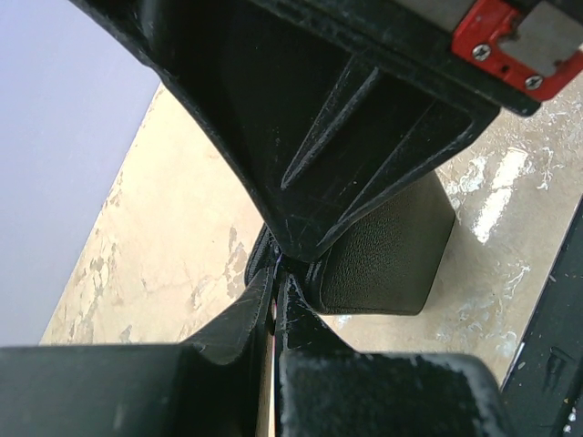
If I'm looking through this camera, how far away is the black case at (383, 255)? (Unit: m) Answer: The distance between the lens and the black case at (383, 255) is 0.204 meters.
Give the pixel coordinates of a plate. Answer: I don't see the plate anywhere in the frame.
How far does the camera sit from the point at (209, 125)? (Unit: m) Answer: The distance from the camera to the point at (209, 125) comes out to 0.080 meters.
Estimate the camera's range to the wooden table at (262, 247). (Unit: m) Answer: The camera can't see the wooden table from here.
